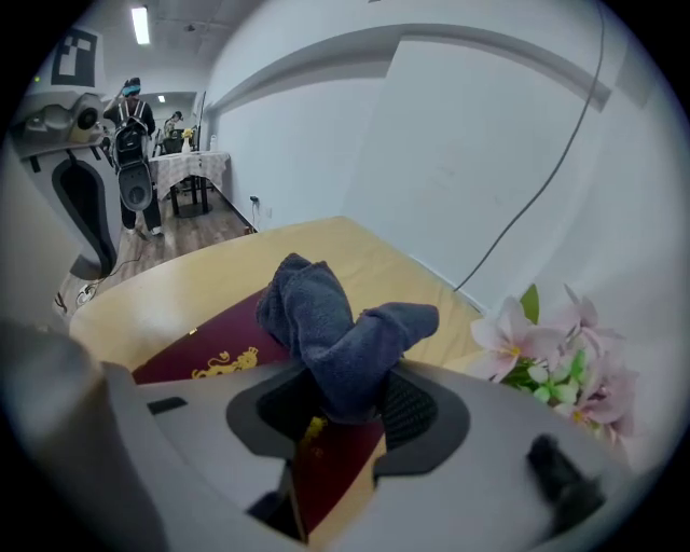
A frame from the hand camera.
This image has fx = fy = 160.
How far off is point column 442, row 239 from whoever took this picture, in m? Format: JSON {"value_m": 0.453}
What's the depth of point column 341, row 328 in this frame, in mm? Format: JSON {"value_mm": 96}
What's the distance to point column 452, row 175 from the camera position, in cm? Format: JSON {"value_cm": 37.2}
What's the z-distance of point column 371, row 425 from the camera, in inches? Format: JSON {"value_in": 3.5}
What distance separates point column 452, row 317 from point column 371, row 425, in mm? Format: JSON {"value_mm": 257}
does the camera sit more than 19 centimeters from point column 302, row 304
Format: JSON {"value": false}
